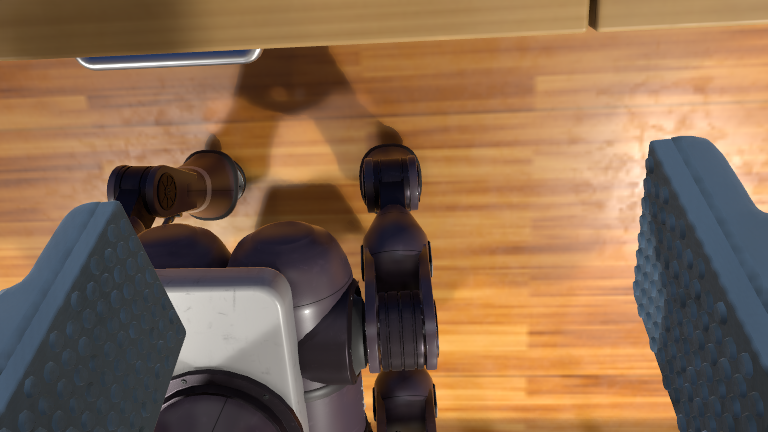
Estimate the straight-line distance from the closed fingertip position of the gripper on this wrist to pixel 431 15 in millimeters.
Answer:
238

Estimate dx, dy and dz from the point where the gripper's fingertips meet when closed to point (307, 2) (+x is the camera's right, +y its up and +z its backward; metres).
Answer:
(-0.040, 0.116, -0.213)

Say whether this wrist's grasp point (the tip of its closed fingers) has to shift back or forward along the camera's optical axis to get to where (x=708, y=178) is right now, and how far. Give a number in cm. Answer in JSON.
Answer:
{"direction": "back", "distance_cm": 2.9}

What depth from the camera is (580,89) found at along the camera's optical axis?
1182 mm

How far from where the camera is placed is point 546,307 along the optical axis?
136.2 centimetres

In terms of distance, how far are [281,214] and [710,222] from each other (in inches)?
49.37

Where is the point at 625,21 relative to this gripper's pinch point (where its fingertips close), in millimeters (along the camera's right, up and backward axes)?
(120, 103, -204)

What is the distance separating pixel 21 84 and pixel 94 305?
1.33m

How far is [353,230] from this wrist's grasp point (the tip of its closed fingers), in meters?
1.20

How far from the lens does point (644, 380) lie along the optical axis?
55.69 inches

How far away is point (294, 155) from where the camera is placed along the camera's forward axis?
50.12 inches

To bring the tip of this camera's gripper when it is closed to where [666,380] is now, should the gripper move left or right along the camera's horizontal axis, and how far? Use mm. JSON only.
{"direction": "right", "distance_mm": 48}

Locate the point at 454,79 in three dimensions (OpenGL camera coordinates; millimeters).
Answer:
(125, 242, -1192)

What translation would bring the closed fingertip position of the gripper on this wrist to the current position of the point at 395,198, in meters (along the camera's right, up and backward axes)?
(0.015, 0.030, -0.788)

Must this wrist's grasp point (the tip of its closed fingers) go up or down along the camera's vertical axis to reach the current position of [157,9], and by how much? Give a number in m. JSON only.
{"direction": "up", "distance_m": 0.114}

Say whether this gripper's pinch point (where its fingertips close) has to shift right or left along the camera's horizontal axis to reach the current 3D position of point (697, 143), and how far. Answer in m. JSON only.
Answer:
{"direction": "right", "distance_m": 0.050}

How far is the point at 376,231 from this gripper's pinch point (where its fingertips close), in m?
0.73

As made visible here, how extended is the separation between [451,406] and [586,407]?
291 millimetres

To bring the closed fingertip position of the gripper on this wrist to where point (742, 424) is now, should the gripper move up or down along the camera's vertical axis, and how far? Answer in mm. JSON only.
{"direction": "down", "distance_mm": 19}

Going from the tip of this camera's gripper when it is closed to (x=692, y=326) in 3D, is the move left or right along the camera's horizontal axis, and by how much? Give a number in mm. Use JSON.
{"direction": "right", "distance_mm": 46}
